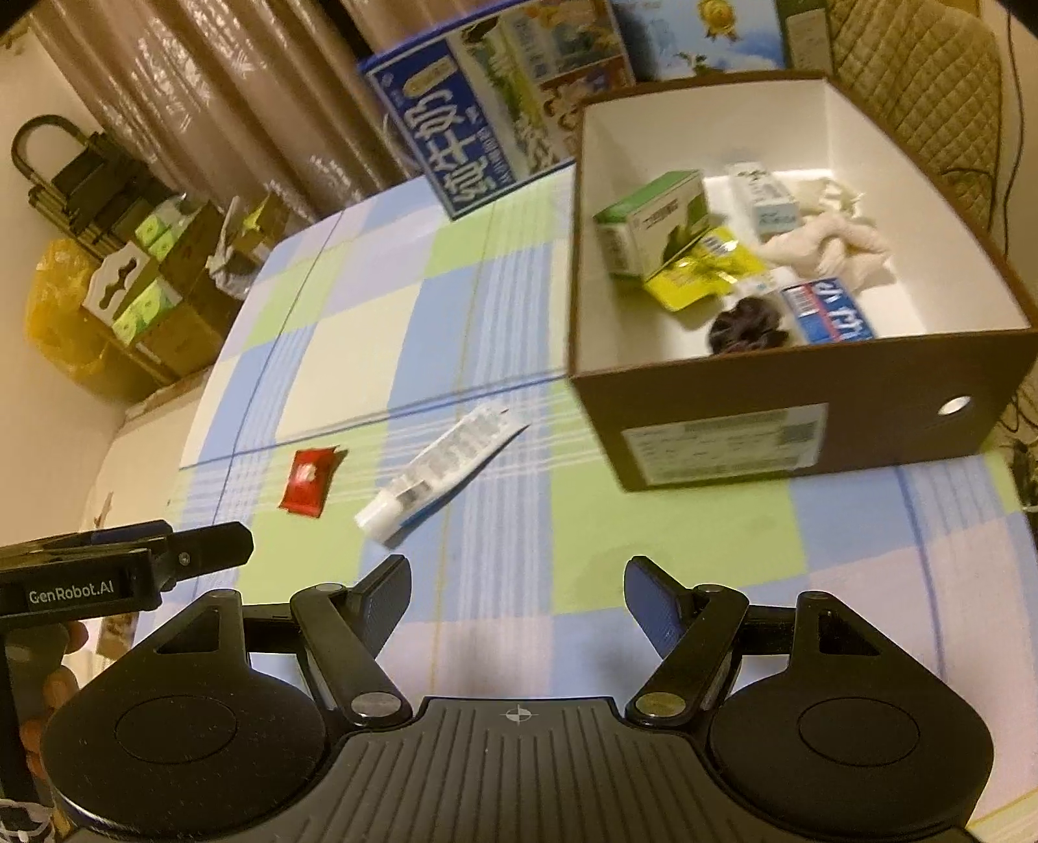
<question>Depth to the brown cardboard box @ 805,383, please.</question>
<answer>18 cm</answer>
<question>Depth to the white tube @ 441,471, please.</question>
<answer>35 cm</answer>
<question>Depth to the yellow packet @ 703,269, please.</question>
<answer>34 cm</answer>
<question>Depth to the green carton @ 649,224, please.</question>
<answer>32 cm</answer>
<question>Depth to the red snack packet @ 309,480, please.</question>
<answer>39 cm</answer>
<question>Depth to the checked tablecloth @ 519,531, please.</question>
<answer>31 cm</answer>
